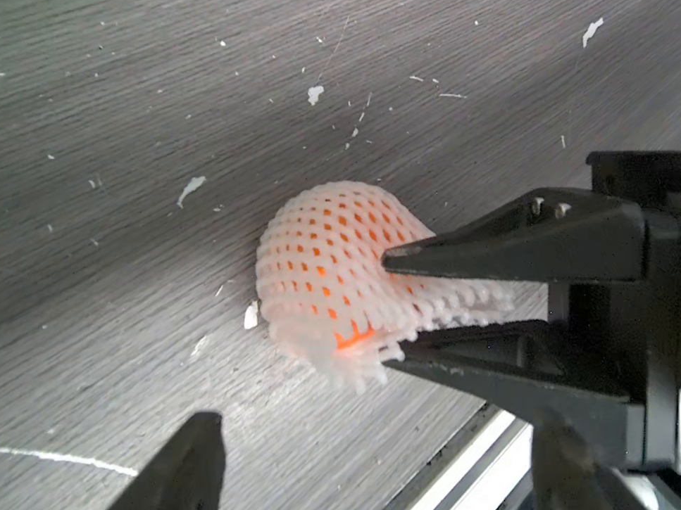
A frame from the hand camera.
Between the surface at (26, 302) and the surface at (673, 25), the one closer to the camera is the surface at (26, 302).
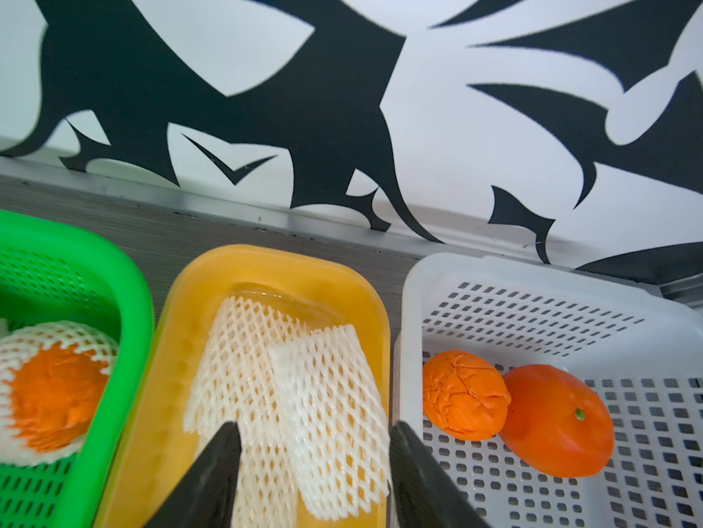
Between the surface at (281, 484) and the surface at (592, 421), the one closer to the camera is the surface at (281, 484).
